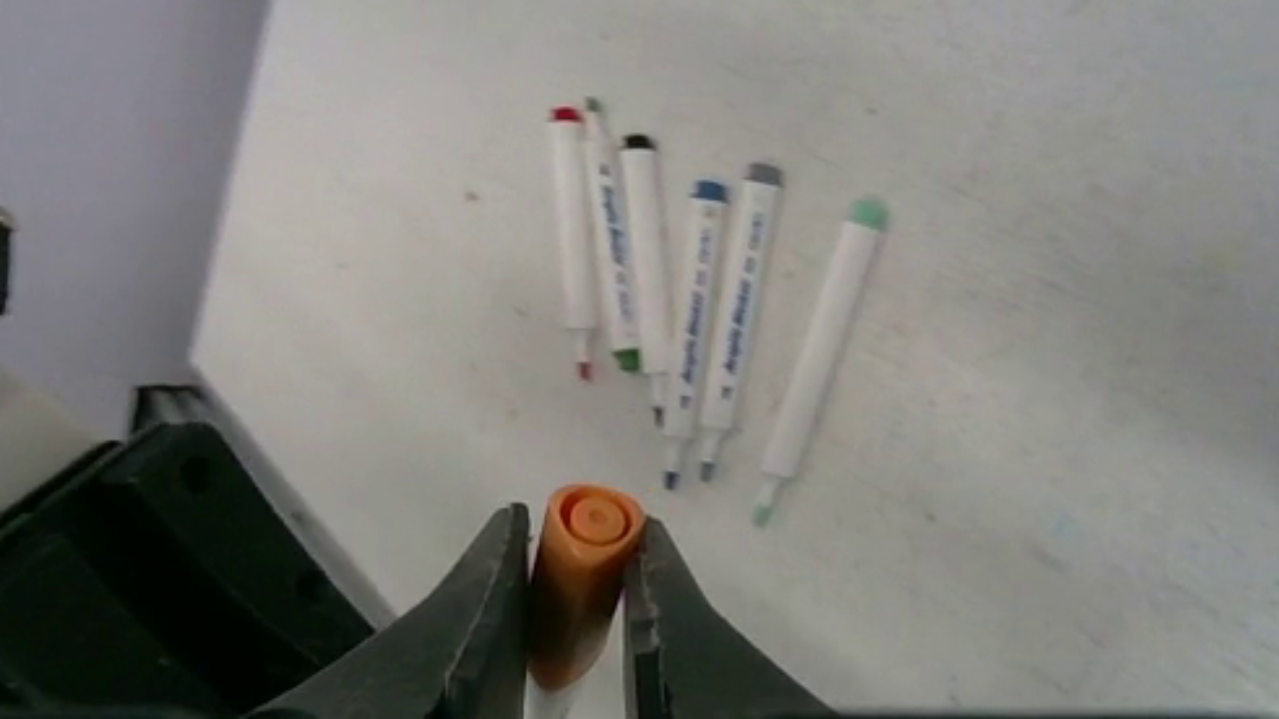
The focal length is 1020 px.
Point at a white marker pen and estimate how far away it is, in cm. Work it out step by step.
Location: (642, 175)
Edge pixels: (636, 135), (665, 405)
Apparent size = √((665 - 636)² + (405 - 135)²) = 272 px
Actual size ≈ 10.3 cm
Depth = focal length × actual size / apparent size = 1020 × 10.3 / 272 = 38.6 cm
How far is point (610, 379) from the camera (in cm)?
40.9
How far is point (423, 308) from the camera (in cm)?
50.3
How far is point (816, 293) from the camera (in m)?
0.340
